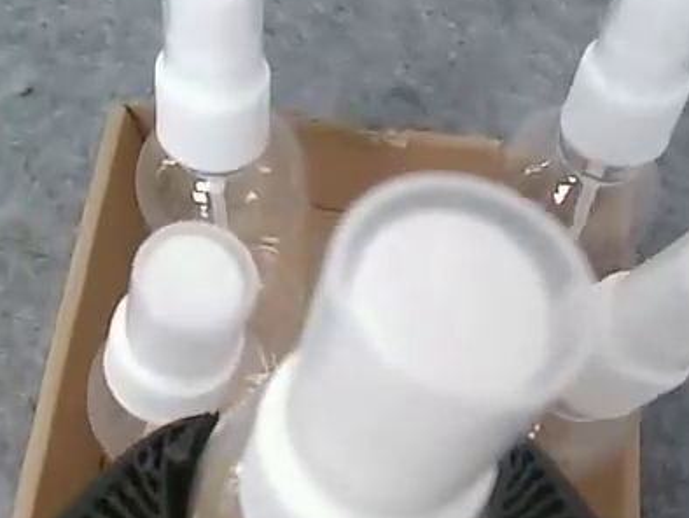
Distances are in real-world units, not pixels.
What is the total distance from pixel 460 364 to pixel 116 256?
7.35 inches

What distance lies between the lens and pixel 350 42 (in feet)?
1.044

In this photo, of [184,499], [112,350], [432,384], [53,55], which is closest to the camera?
[432,384]

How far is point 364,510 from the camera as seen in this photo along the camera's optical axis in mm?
82

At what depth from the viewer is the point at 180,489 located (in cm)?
10.7

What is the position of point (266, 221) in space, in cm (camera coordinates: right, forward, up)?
(-1.8, 18.5, 0.9)

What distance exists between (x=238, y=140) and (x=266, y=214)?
2.5 cm

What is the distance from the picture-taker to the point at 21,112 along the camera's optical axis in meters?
0.296

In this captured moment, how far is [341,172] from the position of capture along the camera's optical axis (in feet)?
0.848

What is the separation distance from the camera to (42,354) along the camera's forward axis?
0.257 meters

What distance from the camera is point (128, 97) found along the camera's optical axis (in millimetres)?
301

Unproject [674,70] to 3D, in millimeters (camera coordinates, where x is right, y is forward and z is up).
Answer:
(65, 157, 37)

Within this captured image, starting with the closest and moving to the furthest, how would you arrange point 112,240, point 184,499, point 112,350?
point 184,499, point 112,350, point 112,240

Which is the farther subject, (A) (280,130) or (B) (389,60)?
(B) (389,60)

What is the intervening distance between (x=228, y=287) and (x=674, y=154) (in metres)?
0.234

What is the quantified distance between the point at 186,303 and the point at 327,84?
20.0 cm

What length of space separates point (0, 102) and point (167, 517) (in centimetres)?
24.0

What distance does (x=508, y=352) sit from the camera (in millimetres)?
65

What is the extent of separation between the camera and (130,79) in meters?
0.305

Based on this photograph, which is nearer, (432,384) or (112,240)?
(432,384)

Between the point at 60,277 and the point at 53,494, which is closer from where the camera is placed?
the point at 53,494

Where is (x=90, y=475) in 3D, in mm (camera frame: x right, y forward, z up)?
(-74, 228, -63)

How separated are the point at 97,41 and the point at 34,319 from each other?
0.115 metres
